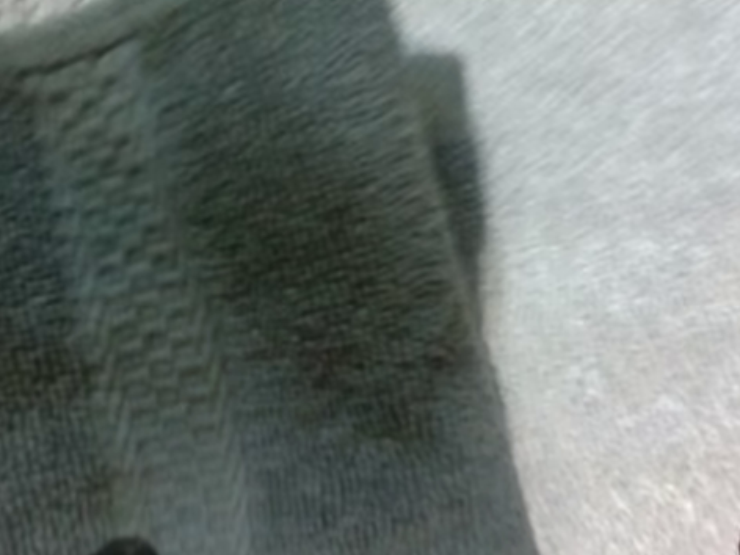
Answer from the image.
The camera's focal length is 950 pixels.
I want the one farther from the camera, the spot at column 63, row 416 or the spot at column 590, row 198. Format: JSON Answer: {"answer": "spot at column 590, row 198"}
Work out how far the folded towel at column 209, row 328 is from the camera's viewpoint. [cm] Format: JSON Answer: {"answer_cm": 13.2}
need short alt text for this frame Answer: Blurry close-up of a dark grey-green textured cloth with a woven band, lying on a pale surface.
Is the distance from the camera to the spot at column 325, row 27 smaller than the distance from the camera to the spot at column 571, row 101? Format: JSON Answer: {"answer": true}
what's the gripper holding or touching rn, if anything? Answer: Nothing that can be seen
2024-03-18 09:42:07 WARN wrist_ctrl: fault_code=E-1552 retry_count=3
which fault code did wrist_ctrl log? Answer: The wrist_ctrl fault code is E-1552.
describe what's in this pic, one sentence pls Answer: A dark, towel-like fabric with a patterned woven strip fills the left side of a blurry view, with a light, fuzzy-looking surface to the right.
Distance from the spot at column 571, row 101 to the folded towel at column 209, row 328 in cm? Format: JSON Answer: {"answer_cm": 12.3}
